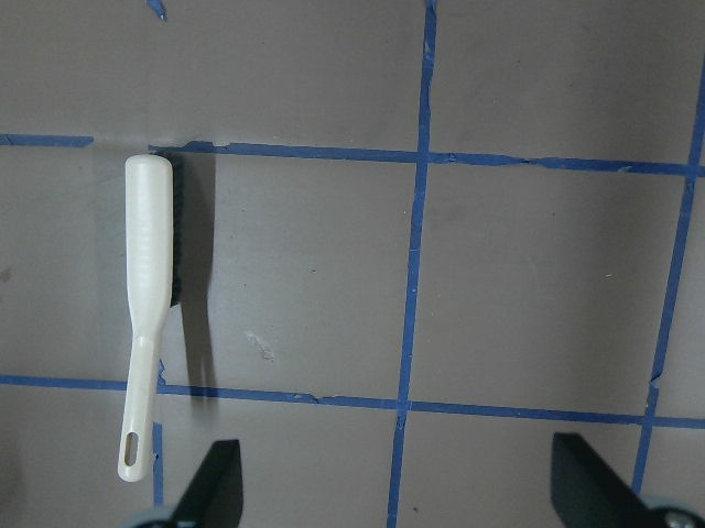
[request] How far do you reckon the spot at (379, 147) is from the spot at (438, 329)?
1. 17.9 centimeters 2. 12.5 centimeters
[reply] 1
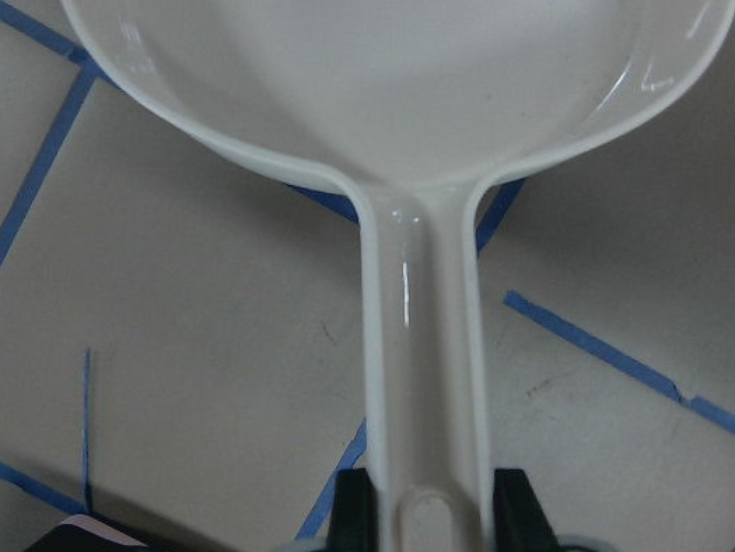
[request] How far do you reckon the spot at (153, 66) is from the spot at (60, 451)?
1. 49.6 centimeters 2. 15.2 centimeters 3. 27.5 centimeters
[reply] 3
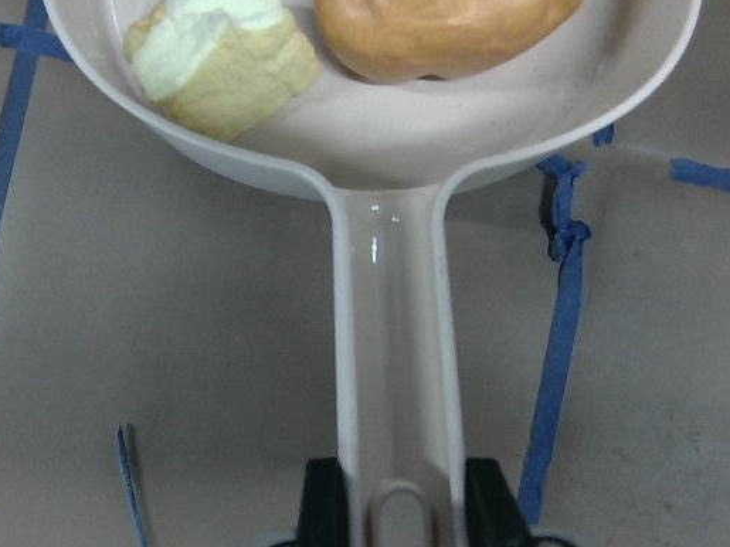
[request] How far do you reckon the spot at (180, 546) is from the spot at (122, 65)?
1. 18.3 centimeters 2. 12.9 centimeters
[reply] 1
